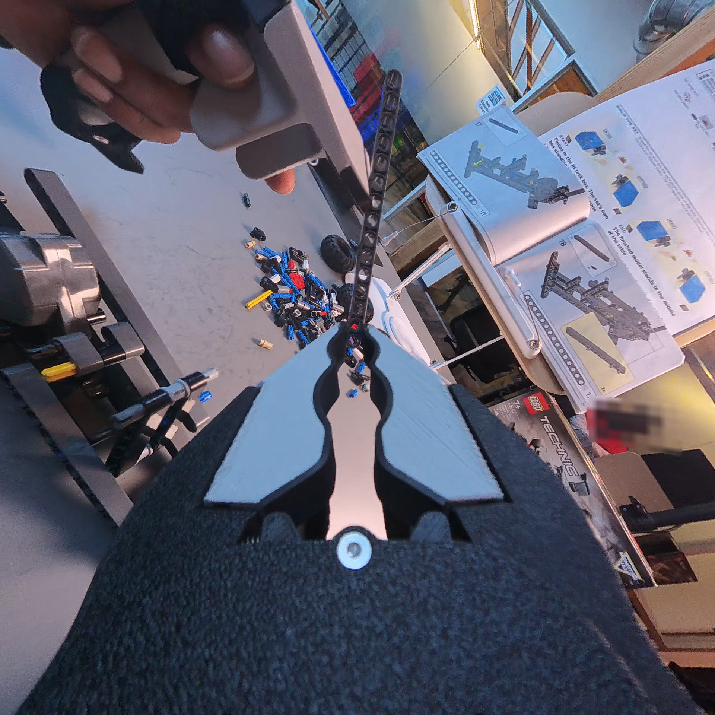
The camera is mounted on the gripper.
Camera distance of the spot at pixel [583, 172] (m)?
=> Around 0.36 m
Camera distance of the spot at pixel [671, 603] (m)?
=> Around 3.11 m
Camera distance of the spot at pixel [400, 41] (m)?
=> Around 3.82 m
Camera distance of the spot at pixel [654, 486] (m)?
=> Around 1.44 m
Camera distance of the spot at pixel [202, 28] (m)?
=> Around 0.11 m
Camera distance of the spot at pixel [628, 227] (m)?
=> Around 0.35 m
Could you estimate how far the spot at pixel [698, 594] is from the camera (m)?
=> Around 3.03 m
